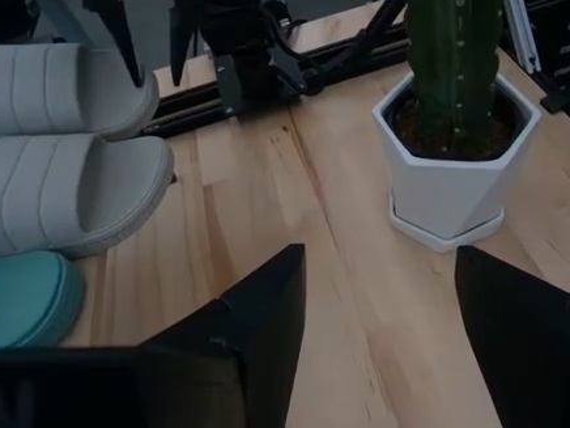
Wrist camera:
Scrolling through this picture from its lower end, which of the resting grey slide at 66,193 or the teal slide at 1,303 do you come across first?
A. the teal slide B. the resting grey slide
-> A.
From the camera's view, which side of the gripper, left or right, is opposite the side the teal slide at 1,303 is on?
A. left B. right
-> B.
Rotating the picture 90 degrees counterclockwise, which would sit farther right, the teal slide at 1,303 or the resting grey slide at 66,193?
A. the resting grey slide B. the teal slide
-> B.
